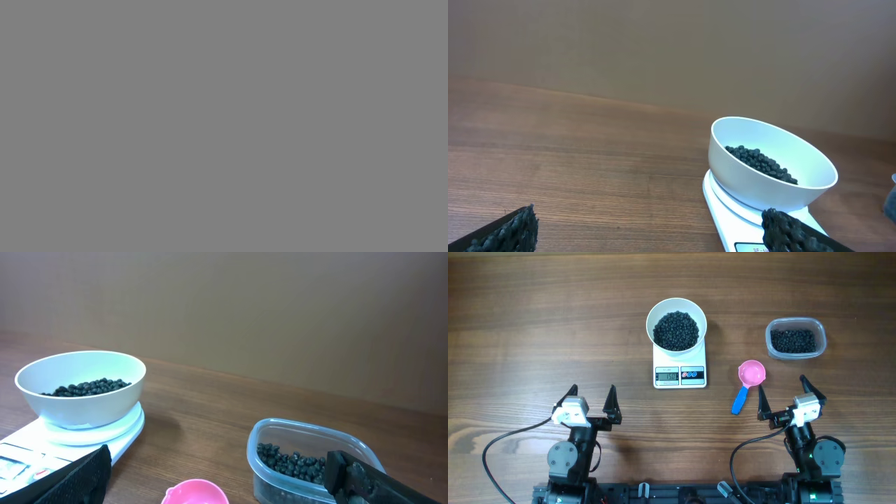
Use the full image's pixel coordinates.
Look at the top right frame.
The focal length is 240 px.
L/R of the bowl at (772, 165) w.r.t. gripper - right
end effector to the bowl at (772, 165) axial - 0.25 m
